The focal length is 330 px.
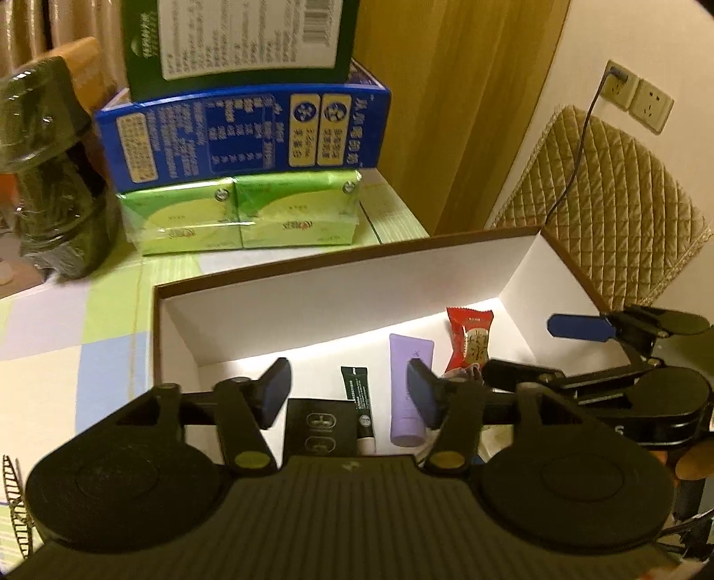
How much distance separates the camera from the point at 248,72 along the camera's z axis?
0.757 feet

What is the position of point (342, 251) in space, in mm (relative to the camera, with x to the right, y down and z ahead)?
(-6, -22, 226)

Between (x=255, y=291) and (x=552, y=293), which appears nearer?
(x=255, y=291)

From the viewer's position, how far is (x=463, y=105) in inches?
22.12

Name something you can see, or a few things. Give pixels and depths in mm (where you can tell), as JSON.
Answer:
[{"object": "lilac tube", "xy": [401, 372]}, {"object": "quilted chair", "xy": [625, 196], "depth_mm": 455}, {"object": "red candy packet", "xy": [470, 343], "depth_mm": 292}, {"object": "leopard hair clip", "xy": [14, 495]}, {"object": "dark wrapped jar", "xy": [48, 178]}, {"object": "black card-like packet", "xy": [319, 425], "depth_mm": 183}]

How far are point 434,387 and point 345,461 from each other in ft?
0.154

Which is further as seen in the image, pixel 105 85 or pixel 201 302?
pixel 105 85

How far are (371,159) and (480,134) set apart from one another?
45.6 cm

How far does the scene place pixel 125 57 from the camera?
0.179 meters

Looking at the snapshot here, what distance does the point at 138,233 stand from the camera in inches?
12.16

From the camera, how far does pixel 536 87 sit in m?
0.585

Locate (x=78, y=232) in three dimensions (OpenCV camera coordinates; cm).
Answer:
(-28.7, -5.5, 26.2)

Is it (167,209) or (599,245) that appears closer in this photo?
(167,209)

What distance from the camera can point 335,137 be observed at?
0.296 metres

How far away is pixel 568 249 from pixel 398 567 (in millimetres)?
736

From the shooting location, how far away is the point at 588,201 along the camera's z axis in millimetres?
532

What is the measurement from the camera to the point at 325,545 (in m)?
0.040

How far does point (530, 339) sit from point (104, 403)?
439mm
